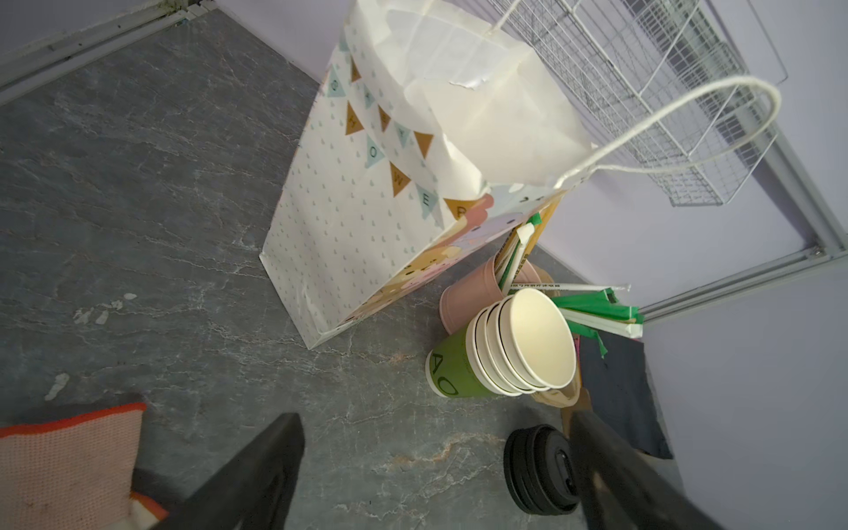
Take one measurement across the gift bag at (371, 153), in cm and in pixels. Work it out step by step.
True span ≈ 27.8 cm
Opposite edges: (274, 214), (534, 52)
Span in the image = √((534 - 274)² + (214 - 52)²) = 306 px
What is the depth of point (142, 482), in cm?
21.1
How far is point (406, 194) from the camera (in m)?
0.156
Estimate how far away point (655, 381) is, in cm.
77.8
